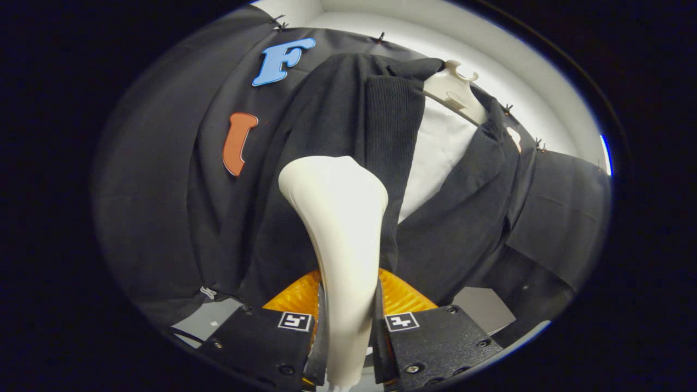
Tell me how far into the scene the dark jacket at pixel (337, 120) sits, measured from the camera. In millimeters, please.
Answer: approx. 156 mm
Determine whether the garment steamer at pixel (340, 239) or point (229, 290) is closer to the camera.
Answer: the garment steamer at pixel (340, 239)
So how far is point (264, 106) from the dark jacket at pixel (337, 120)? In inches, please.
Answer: approx. 25.0 in
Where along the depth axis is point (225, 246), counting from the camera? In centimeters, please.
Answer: approx. 21.3 cm
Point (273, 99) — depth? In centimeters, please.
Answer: approx. 55.0 cm
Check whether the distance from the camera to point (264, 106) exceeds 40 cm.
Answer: yep
